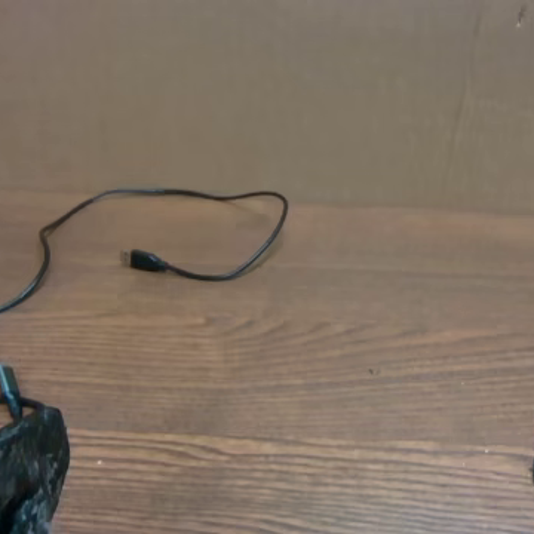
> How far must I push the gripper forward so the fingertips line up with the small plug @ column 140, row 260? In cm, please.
The small plug @ column 140, row 260: 34.7 centimetres.
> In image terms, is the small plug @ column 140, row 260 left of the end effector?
Yep
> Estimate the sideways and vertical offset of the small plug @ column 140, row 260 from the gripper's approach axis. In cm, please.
Go 16.2 centimetres to the left and 12.4 centimetres down.
